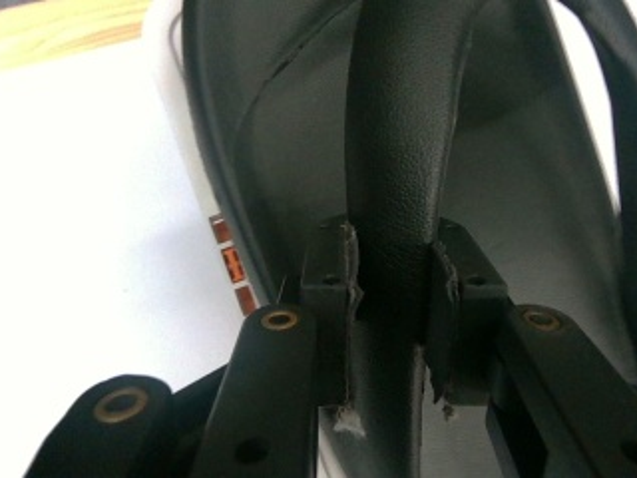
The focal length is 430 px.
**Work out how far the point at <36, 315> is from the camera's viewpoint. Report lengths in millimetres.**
312 millimetres from the camera.

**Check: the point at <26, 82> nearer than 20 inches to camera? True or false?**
True

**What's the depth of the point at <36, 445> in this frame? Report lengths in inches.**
12.0 inches from the camera.

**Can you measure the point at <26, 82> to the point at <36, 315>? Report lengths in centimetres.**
Roughly 16.8 centimetres.

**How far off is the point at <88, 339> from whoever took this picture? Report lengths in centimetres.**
Maybe 31.3 centimetres.

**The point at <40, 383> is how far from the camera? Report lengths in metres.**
The point at <40, 383> sits about 0.308 metres away.

